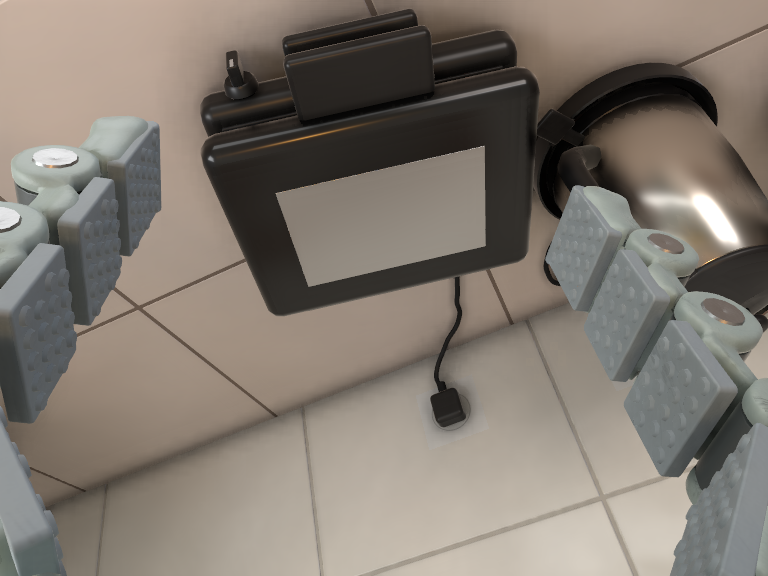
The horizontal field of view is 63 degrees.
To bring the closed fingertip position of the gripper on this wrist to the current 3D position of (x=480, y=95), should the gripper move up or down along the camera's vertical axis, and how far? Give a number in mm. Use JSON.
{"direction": "up", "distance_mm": 117}

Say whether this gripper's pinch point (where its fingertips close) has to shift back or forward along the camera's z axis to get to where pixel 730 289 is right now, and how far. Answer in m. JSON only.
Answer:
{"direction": "forward", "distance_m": 0.313}

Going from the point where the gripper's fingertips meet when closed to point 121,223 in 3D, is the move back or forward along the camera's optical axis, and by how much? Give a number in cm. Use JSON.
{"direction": "back", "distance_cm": 1.9}

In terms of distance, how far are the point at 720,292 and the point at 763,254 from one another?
0.039 metres

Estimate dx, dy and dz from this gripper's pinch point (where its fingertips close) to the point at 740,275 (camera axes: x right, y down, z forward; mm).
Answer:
(261, 9, 304)

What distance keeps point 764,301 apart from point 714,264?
77 millimetres

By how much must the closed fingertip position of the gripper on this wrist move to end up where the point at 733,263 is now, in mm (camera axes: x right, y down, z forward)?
(251, 1, 296)

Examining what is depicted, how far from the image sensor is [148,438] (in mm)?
864

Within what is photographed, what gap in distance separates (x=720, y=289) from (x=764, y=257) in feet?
0.118

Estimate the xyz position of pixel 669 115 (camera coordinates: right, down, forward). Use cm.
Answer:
(23.8, -14.4, 52.4)

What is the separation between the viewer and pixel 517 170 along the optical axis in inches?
19.44

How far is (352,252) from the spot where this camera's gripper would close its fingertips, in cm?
38.0

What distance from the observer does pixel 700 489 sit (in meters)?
0.106

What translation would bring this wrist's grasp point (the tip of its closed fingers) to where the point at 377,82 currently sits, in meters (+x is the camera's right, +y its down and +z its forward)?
(-0.001, -0.123, 0.281)

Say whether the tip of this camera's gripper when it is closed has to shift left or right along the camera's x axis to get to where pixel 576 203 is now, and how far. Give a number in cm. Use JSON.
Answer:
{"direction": "right", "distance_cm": 5.1}

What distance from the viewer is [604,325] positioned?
0.134 metres

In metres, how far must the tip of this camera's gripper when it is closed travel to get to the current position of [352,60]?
0.297

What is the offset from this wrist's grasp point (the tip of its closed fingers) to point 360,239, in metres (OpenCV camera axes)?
(-0.016, -0.022, 0.369)

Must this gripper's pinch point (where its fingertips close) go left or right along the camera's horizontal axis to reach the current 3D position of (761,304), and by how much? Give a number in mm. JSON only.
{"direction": "right", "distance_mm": 298}

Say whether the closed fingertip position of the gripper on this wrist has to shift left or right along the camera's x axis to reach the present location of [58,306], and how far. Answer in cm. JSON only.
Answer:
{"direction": "left", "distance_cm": 4.7}
